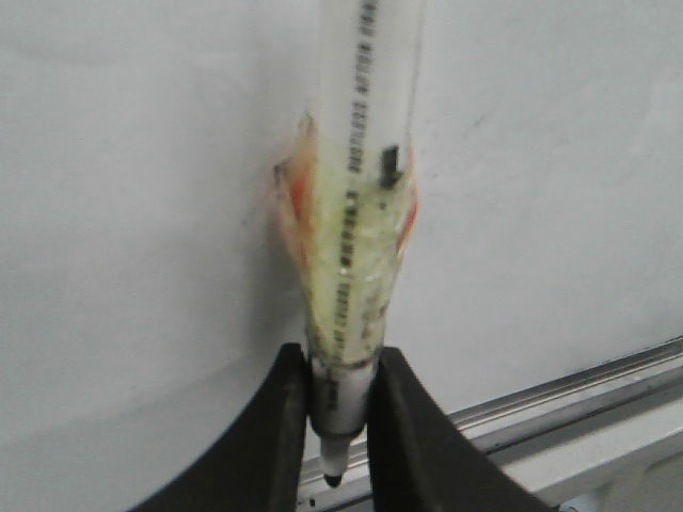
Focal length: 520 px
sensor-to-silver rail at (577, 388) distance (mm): 177
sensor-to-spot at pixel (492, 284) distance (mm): 138
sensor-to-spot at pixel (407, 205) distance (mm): 80
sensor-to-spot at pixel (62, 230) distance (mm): 94
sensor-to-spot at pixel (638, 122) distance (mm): 128
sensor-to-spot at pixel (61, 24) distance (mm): 80
